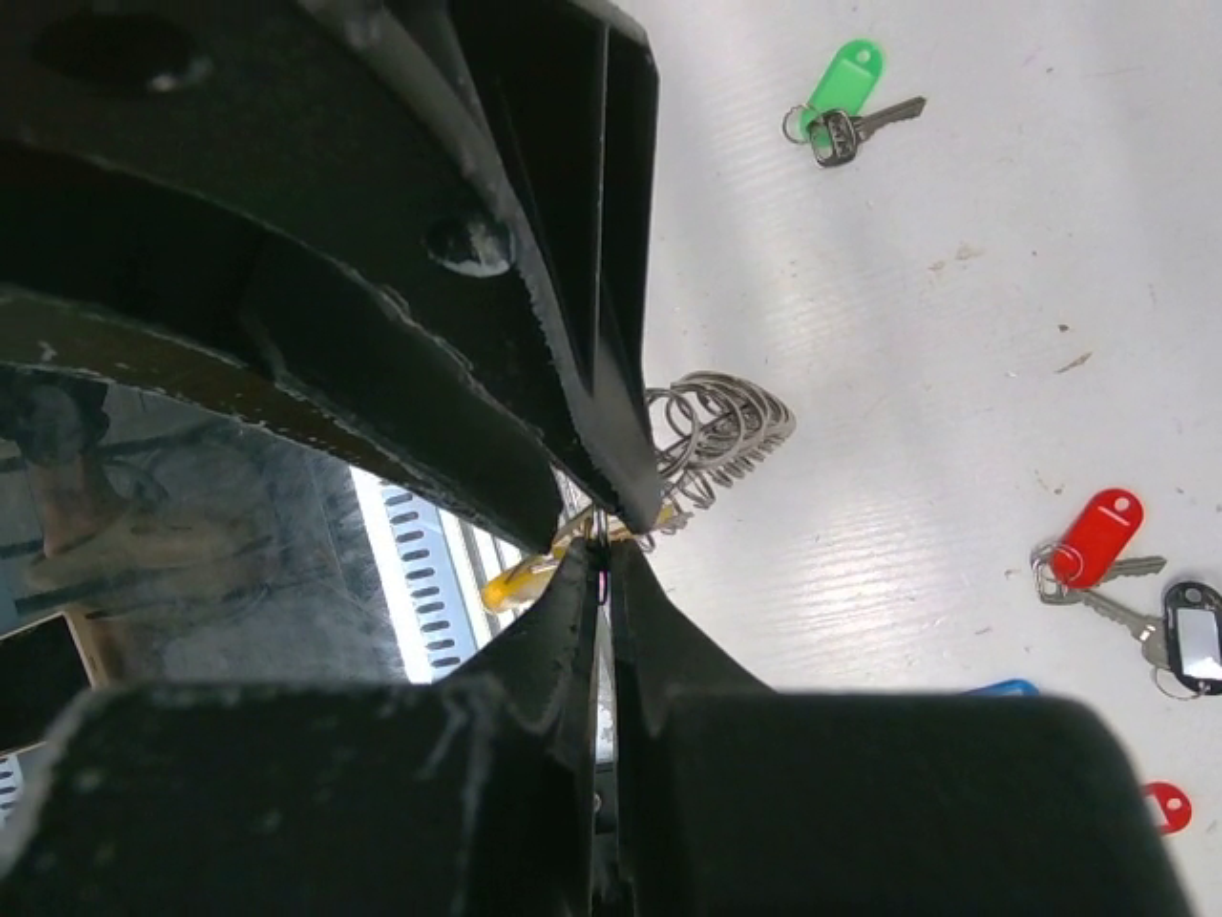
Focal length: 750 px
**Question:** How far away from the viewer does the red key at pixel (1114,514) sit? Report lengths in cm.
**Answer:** Roughly 32.6 centimetres

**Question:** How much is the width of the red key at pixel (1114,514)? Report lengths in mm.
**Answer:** Roughly 22 millimetres

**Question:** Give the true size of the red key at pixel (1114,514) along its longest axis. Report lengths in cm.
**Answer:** Roughly 4.9 centimetres

